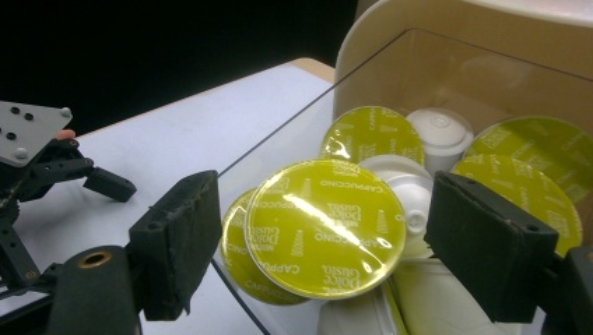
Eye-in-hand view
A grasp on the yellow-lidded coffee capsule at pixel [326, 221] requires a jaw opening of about 5.2 centimeters.
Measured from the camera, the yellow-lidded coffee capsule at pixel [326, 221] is 10.1 centimeters away.
